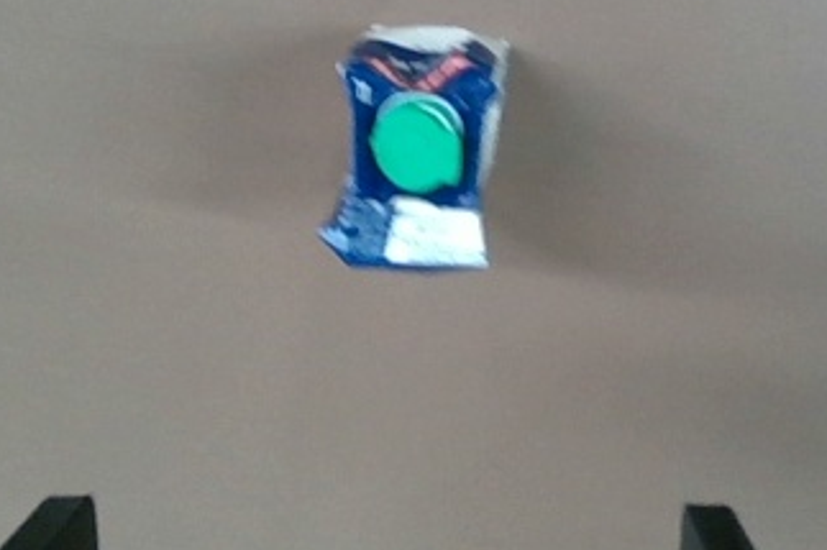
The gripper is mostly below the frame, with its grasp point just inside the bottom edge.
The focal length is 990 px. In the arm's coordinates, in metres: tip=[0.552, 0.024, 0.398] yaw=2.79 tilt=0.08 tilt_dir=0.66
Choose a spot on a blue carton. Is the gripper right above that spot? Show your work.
Blue carton: pixel (421, 85)
Going straight down, the gripper lands at: (453, 225)
Offset right in the image ≈ -0.012 m
Offset up in the image ≈ 0.051 m
Image right, in the arm's axes = (cos(yaw), sin(yaw)) = (cos(2.79), sin(2.79)) = (-0.939, 0.344)
Image up, in the arm's axes = (-sin(yaw), cos(yaw)) = (-0.344, -0.939)
Move = offset right × image right + offset up × image up = -0.012 × (-0.939, 0.344) + 0.051 × (-0.344, -0.939) = (-0.006, -0.052) m
New position = tip + move = (0.552, 0.024) + (-0.006, -0.052) = (0.546, -0.028) m
Distance to move = √((-0.006)² + (-0.052)²) = 0.052 m
Lined up (within 0.02 m)? 0.052 ≥ 0.02, so no
